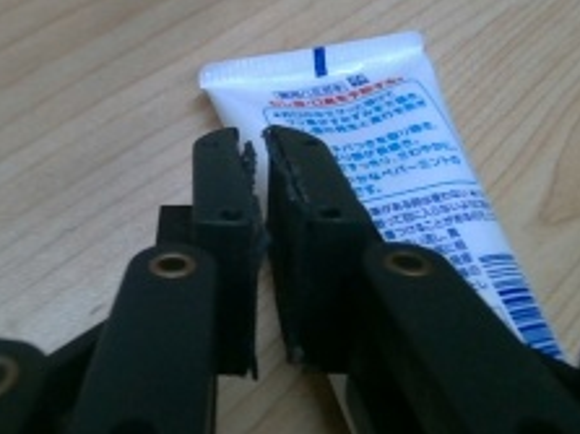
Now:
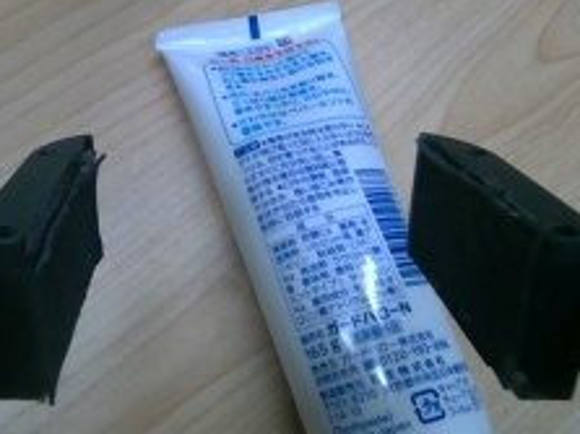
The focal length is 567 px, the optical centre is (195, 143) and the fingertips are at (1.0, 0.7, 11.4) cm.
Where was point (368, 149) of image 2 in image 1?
[489, 226]
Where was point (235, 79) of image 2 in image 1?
[305, 128]
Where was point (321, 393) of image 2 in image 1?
out of view
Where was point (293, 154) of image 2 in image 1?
[396, 234]
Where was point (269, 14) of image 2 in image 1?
[338, 45]
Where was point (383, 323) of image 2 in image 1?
out of view
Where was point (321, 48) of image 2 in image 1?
[408, 89]
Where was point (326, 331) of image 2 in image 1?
out of view
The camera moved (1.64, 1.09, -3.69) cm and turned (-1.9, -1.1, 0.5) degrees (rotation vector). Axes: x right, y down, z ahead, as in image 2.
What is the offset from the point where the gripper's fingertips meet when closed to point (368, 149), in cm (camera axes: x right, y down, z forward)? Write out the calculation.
Same point in image 1: (489, 226)
Lens distortion: small
Without the rotation = (489, 226) rotated by (1.9, 1.1, -0.5) degrees = (502, 205)
Shift in x = 502 − 368 = 134 px
Pixels from centre = 502 − 195 = 307 px
Depth = (focal length × move right − pixels from centre × move ahead) ÷ shift = (567 × 1.64 − 307 × (-3.69)) ÷ 134 = (929.88 − (-1132.83)) ÷ 134 = 2062.71 ÷ 134 = 15.4 cm
Right of the camera = (x − centre x) × depth ÷ focal length = (368 − 195) × 15.4 ÷ 567 = 4.7 cm
Down from the camera = (y − centre y) × depth ÷ focal length = (149 − 143) × 15.4 ÷ 567 = 0.2 cm
Offset = (right, down, depth) − fingertips = (4.7, 0.2, 15.4) − (1.0, 0.7, 11.4) = (3.7, -0.5, 4.0) cm
Is that point where the fingertips would close? no
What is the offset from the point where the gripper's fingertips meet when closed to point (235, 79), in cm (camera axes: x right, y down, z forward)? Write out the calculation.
Same point in image 1: (305, 128)
Lens distortion: small
Without the rotation = (305, 128) rotated by (1.9, 1.1, -0.5) degrees = (316, 108)
Shift in x = 316 − 235 = 81 px
Pixels from centre = 316 − 195 = 121 px
Depth = (focal length × move right − pixels from centre × move ahead) ÷ shift = (567 × 1.64 − 121 × (-3.69)) ÷ 81 = (929.88 − (-446.49)) ÷ 81 = 1376.37 ÷ 81 = 17.0 cm
Right of the camera = (x − centre x) × depth ÷ focal length = (235 − 195) × 17.0 ÷ 567 = 1.2 cm
Down from the camera = (y − centre y) × depth ÷ focal length = (79 − 143) × 17.0 ÷ 567 = -1.9 cm
Offset = (right, down, depth) − fingertips = (1.2, -1.9, 17.0) − (1.0, 0.7, 11.4) = (0.2, -2.6, 5.6) cm
Is that point where the fingertips would close? no
